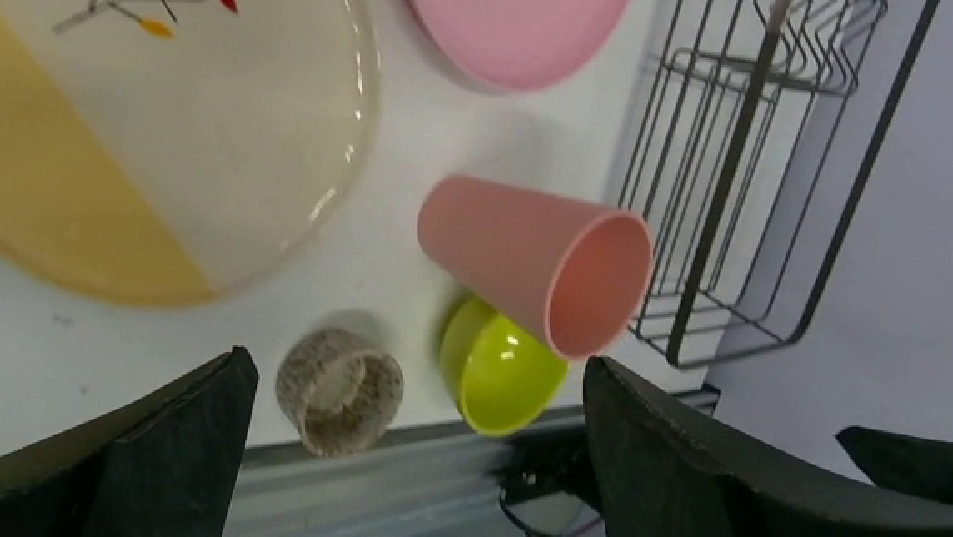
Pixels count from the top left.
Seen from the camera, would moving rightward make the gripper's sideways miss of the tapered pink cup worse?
No.
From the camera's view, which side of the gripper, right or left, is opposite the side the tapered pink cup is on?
Left.
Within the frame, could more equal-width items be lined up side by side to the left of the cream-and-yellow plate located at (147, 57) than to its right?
No.
